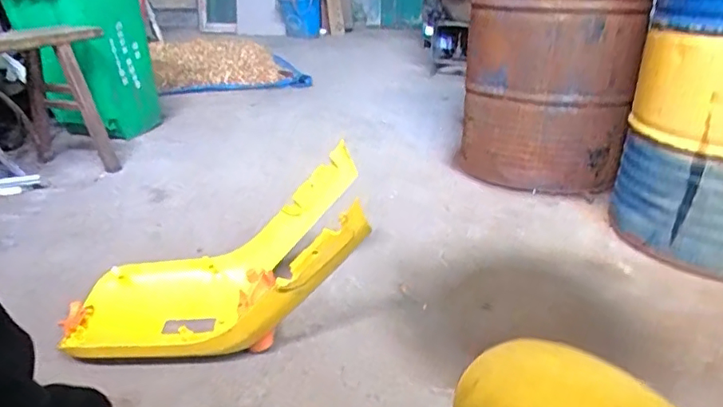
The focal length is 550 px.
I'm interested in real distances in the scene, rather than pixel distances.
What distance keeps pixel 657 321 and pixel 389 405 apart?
2.206 ft

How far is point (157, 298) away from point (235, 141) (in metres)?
1.181

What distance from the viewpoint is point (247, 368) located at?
102.5 centimetres

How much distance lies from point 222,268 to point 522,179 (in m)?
1.149

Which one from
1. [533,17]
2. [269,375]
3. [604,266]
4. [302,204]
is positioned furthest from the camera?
[533,17]

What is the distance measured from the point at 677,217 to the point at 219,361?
118.2 centimetres

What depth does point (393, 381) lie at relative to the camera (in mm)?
1027

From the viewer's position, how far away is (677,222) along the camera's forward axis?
1415 millimetres

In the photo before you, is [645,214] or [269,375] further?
[645,214]

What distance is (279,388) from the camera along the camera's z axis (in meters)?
0.996

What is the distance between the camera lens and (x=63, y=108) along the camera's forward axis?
6.342 feet

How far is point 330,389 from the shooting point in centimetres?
101.0

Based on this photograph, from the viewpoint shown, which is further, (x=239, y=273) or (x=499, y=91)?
(x=499, y=91)

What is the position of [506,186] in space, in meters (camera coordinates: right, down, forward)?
(0.529, -0.063, 1.990)

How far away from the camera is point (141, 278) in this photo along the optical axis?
3.942ft

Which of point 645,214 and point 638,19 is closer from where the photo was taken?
point 645,214

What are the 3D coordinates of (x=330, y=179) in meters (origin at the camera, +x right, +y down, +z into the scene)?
(-0.069, -0.053, 1.220)

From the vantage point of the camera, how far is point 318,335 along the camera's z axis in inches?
44.57

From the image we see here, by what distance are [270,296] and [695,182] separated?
107.1cm

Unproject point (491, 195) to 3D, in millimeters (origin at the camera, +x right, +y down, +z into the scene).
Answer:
(463, -27, 1944)

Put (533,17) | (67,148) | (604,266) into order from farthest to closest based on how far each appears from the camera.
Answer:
(67,148)
(533,17)
(604,266)

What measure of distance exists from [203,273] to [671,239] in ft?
3.911

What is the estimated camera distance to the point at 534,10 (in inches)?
64.05
